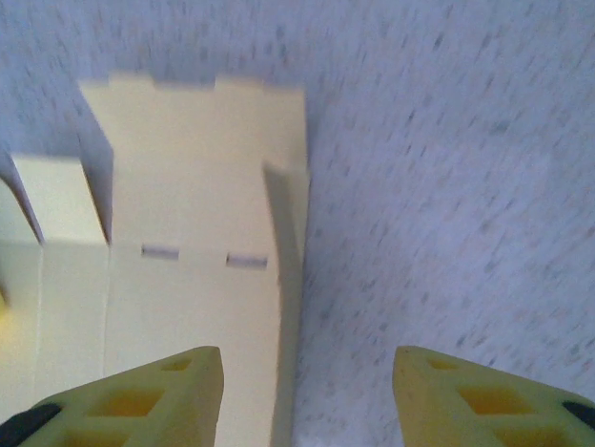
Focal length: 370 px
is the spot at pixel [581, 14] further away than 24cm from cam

no

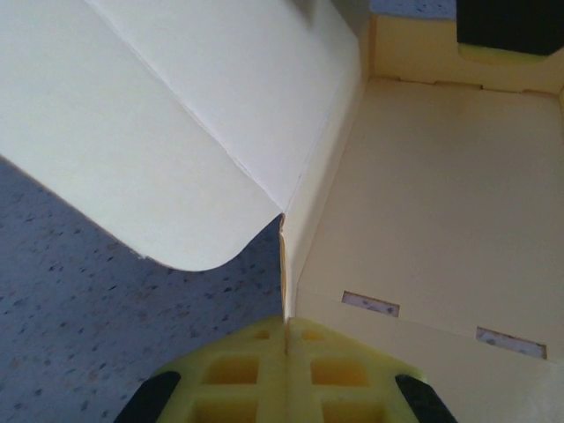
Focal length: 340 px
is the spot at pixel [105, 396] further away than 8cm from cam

yes

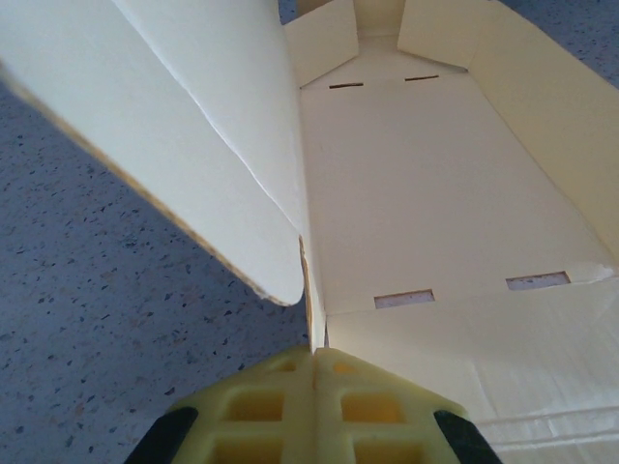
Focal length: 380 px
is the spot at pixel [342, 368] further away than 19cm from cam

no

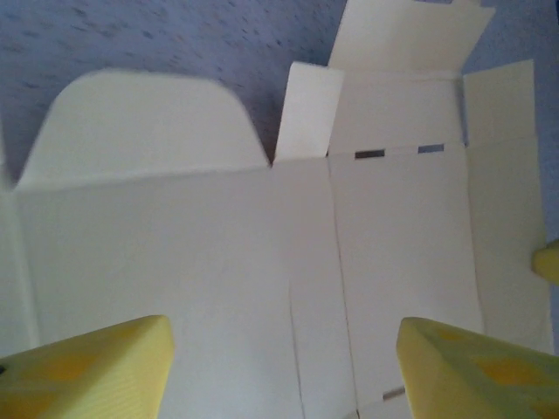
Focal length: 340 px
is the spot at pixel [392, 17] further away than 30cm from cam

no

